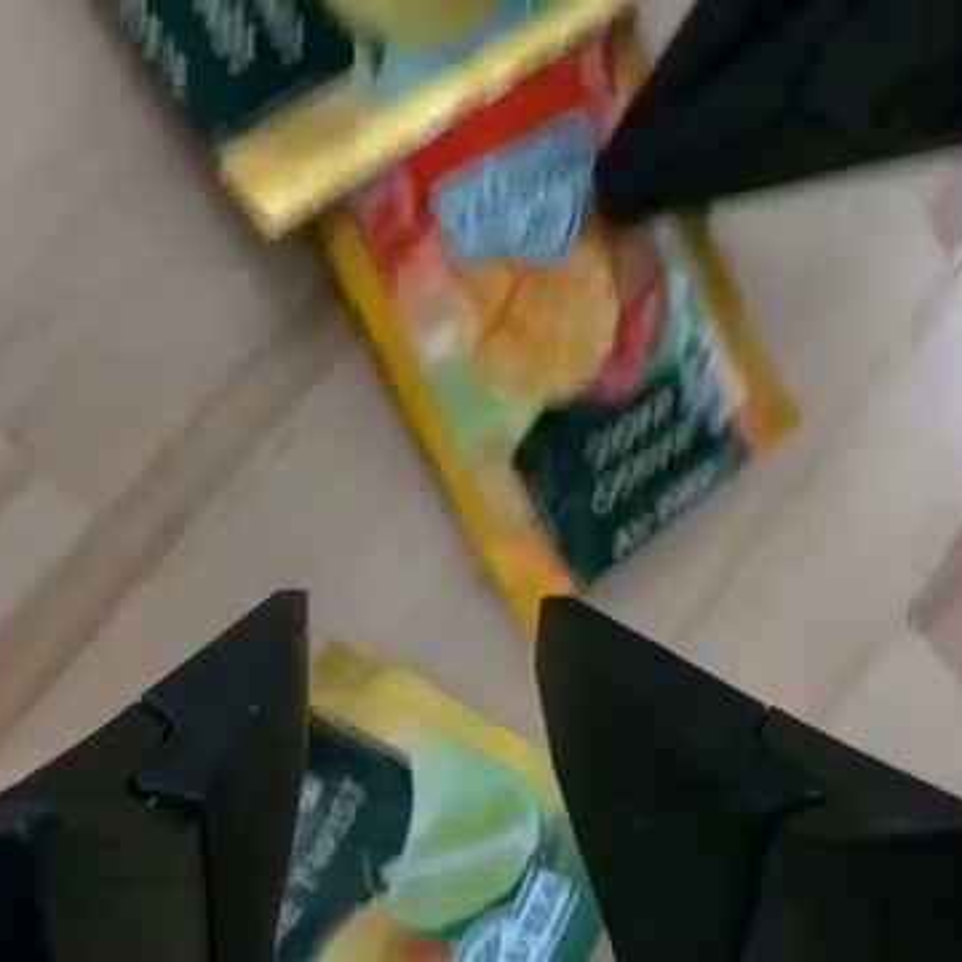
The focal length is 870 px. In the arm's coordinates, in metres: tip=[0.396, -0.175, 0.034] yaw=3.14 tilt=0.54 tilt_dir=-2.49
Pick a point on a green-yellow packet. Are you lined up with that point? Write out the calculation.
Green-yellow packet: pixel (436, 859)
Spot straight below the gripper: (360, 610)
Error right in the picture ≈ 0.013 m
Error up in the picture ≈ -0.041 m
Picture right, in the arm's axes = (cos(yaw), sin(yaw)) = (cos(3.14), sin(3.14)) = (-1.000, 0.002)
Picture up, in the arm's axes = (-sin(yaw), cos(yaw)) = (-0.002, -1.000)
Move = error right × picture right + error up × picture up = 0.013 × (-1.000, 0.002) + (-0.041) × (-0.002, -1.000) = (-0.013, 0.041) m
New position = tip + move = (0.396, -0.175) + (-0.013, 0.041) = (0.383, -0.134) m
Distance to move = √((-0.013)² + 0.041²) = 0.043 m
Lined up (within 0.02 m)? 0.043 ≥ 0.02, so no
